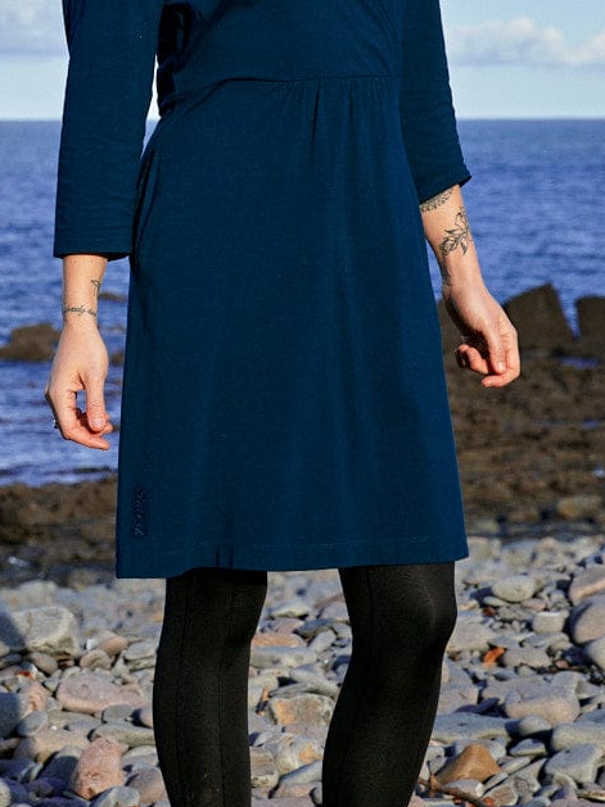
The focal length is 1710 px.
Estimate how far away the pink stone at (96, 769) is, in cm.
446.5
